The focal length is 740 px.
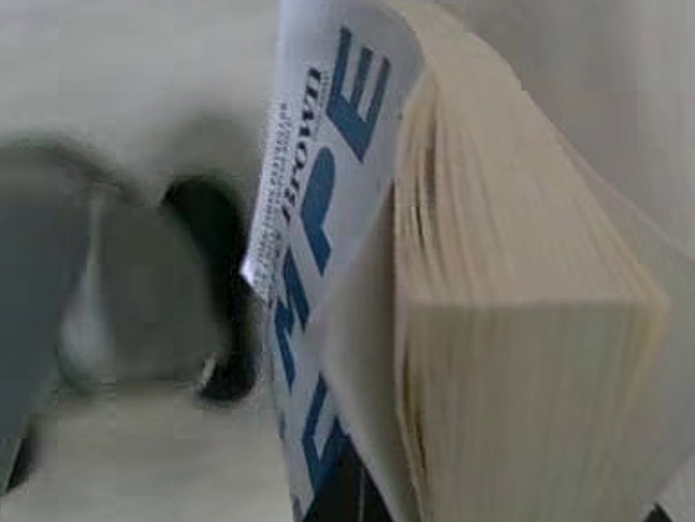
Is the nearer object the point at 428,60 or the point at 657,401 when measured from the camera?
the point at 657,401

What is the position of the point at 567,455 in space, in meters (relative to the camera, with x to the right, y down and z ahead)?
(0.019, 0.016, 0.060)

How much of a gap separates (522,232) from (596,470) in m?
0.02

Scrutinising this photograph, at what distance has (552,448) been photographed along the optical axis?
6.0 cm

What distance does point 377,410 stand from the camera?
0.06 metres

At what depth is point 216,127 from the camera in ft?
1.86

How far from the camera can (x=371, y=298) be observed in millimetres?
69

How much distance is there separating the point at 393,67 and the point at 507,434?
0.07m

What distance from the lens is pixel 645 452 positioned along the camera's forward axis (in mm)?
61

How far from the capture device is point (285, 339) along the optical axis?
162mm

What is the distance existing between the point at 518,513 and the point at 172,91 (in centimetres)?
55.3

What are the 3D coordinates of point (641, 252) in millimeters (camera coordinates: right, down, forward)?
(28, -1, 68)

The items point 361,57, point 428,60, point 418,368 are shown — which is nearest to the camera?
point 418,368

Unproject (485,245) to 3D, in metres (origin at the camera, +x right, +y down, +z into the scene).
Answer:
(0.012, -0.001, 0.065)

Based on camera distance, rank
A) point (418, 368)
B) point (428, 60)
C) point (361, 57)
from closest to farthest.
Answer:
point (418, 368), point (428, 60), point (361, 57)

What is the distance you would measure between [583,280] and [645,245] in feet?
0.04

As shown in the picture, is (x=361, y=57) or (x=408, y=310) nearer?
(x=408, y=310)

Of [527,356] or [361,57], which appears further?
[361,57]

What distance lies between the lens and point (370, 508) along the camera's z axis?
0.07 m

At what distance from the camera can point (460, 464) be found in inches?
2.33

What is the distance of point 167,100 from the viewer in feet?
1.88
